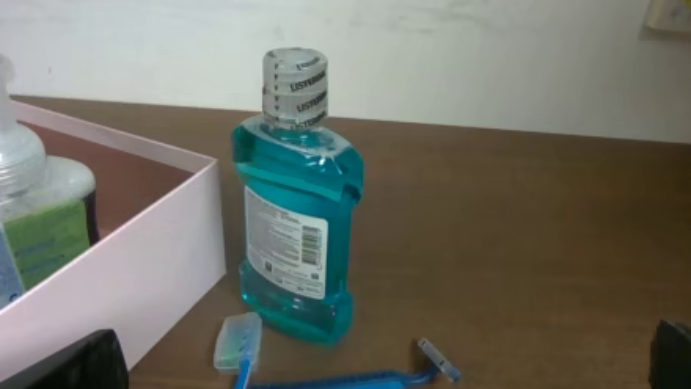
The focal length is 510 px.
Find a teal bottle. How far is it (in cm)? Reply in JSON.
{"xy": [299, 163], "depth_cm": 25.3}
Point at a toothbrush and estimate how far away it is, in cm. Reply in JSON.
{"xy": [239, 339], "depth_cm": 30.1}
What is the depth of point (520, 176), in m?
0.539
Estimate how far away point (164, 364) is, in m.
0.293
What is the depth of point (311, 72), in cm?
24.2
